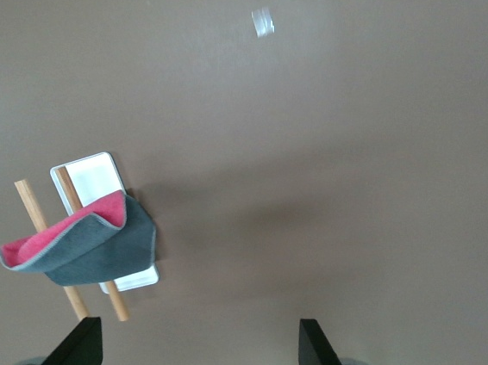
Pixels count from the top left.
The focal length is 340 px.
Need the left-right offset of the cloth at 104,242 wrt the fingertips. left 15.5 centimeters
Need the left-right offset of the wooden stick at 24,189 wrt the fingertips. left 23.6 centimeters
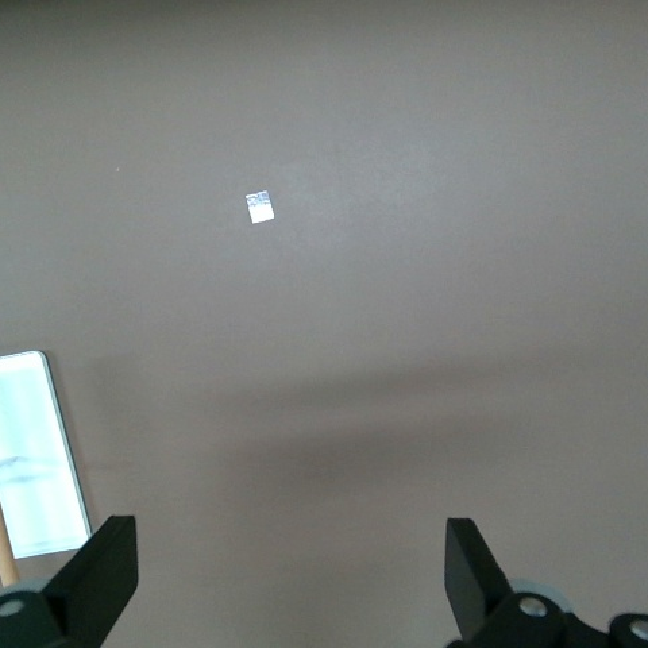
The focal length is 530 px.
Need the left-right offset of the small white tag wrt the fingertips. left 6.1 centimeters
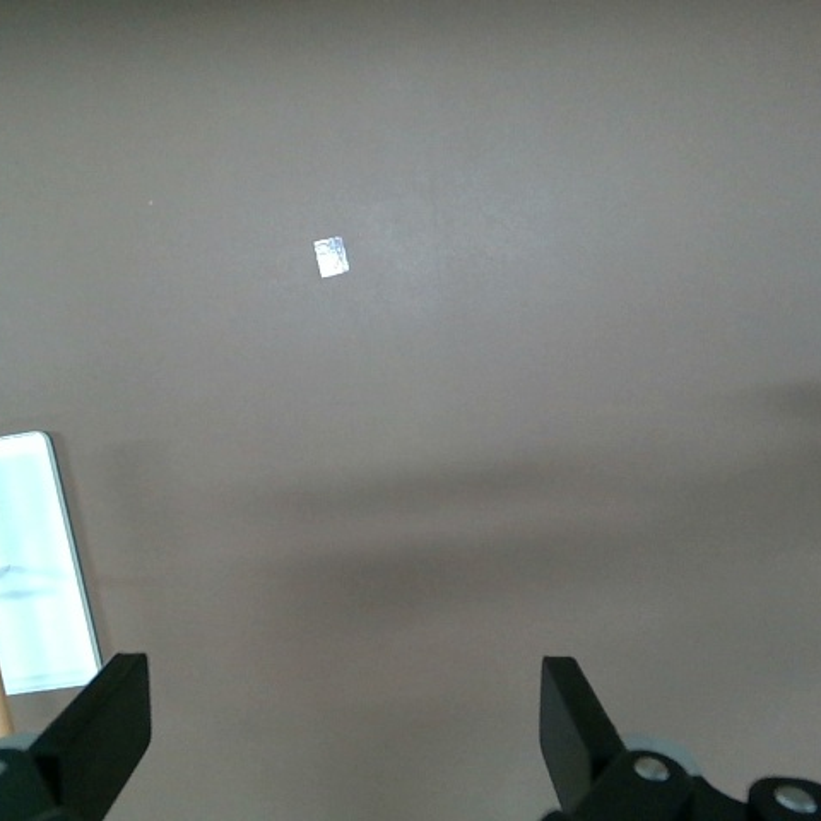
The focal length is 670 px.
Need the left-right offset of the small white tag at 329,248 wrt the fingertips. left 4.1 centimeters
